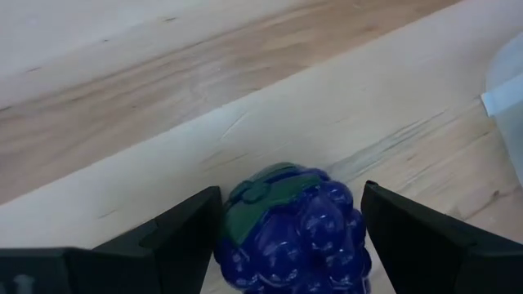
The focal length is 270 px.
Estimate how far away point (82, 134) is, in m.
0.103
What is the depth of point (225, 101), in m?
0.113
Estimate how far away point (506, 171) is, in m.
0.135
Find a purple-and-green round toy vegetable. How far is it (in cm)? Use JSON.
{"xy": [291, 251], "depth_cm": 8.0}
